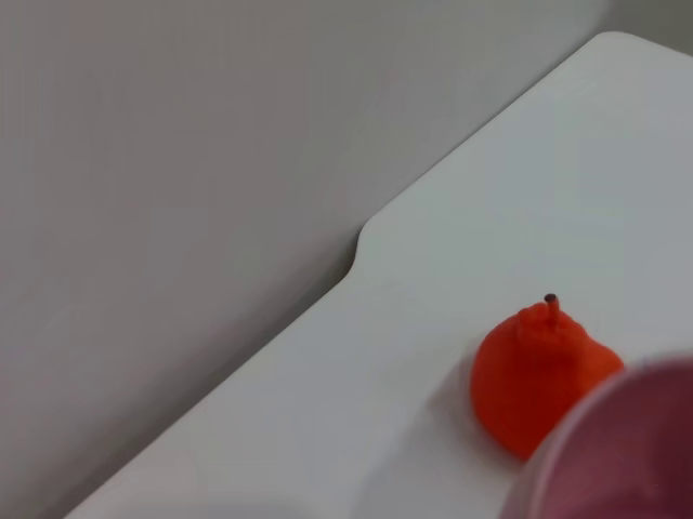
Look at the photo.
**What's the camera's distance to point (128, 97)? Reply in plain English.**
About 0.265 meters from the camera.

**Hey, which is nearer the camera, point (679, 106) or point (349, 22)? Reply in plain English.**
Point (349, 22) is nearer.

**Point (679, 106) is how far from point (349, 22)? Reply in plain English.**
The distance is about 0.362 meters.

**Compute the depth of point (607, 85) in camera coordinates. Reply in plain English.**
Somewhere near 0.592 meters.

